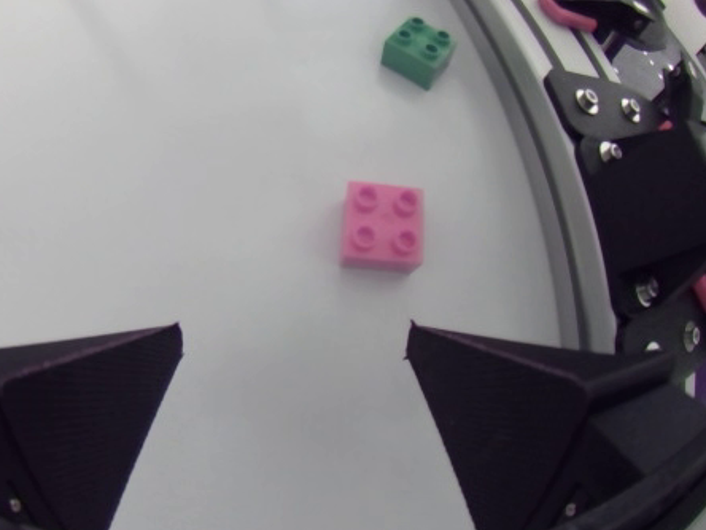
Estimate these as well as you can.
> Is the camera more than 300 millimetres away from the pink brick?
No.
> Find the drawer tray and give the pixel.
Not in view.
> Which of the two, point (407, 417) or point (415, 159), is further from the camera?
Point (415, 159).
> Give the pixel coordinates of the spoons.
Not visible.
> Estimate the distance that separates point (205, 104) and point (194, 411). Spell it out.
One hundred fifty-two millimetres.
